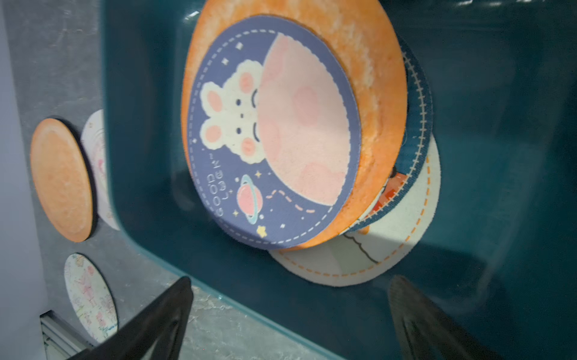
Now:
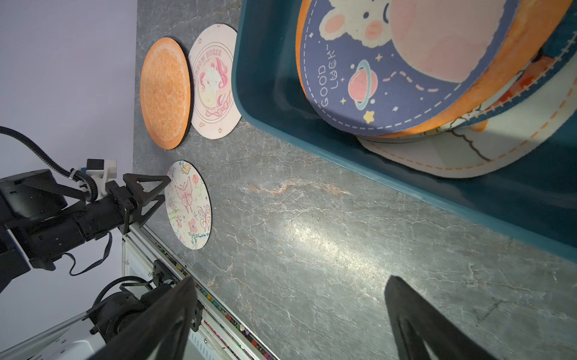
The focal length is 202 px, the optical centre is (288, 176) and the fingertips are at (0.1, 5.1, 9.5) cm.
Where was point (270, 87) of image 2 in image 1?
[167, 186]
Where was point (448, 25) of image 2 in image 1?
[310, 151]
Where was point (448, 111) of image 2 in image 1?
[328, 229]
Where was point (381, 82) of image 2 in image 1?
[265, 199]
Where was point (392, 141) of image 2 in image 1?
[291, 250]
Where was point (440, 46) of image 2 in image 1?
[308, 170]
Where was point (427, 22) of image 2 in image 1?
[292, 146]
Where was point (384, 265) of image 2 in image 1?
out of view
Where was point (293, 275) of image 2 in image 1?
out of view
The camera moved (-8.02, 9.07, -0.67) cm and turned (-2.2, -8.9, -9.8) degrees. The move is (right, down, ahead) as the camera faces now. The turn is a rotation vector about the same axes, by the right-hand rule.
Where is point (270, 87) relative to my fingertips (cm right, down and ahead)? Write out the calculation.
Match in image 1: (167, 186)
Lens distortion: small, but non-square pixels can throw off triangulation
Estimated depth ~ 26.6 cm
Right of the camera ~ -2.4 cm
Down from the camera ~ -10.9 cm
From the fingertips = (right, down, depth) - fingertips = (-2.4, -10.9, 26.6) - (0.1, 5.1, 9.5) = (-2.5, -16.0, 17.1) cm
Would the fingertips close on that exact spot? no
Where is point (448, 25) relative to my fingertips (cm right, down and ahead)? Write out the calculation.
Match in image 1: (310, 151)
Lens distortion: small
Without the rotation = (310, 151) rotated by (2.2, 8.9, 9.8) degrees = (347, 149)
Shift in y = 149 - 25 = 124 px
Pixels from centre = 149 - 176 = -27 px
Depth = (focal length * move down - pixels from centre * move ahead) / shift = (202 * 9.07 - (-27) * (-0.67)) / 124 = (1832.14 - 18.09) / 124 = 1814.05 / 124 = 14.6 cm
Right of the camera ~ 11.6 cm
Down from the camera ~ -10.2 cm
From the fingertips = (right, down, depth) - fingertips = (11.6, -10.2, 14.6) - (0.1, 5.1, 9.5) = (11.5, -15.3, 5.1) cm
Would the fingertips close on that exact spot? no
